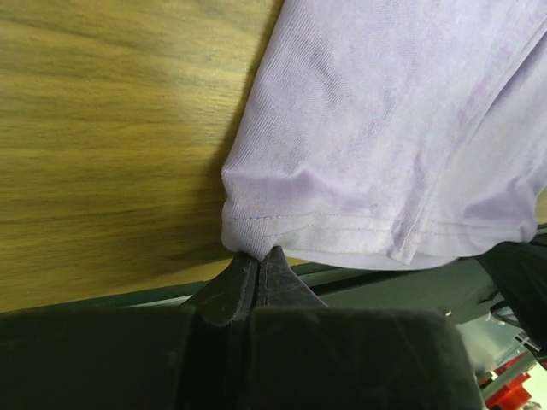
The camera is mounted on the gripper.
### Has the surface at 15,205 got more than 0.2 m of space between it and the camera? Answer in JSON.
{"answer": false}

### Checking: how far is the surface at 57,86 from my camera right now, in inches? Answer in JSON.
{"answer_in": 3.3}

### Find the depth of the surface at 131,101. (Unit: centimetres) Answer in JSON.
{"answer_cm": 9.3}

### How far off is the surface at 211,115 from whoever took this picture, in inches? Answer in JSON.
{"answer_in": 4.2}

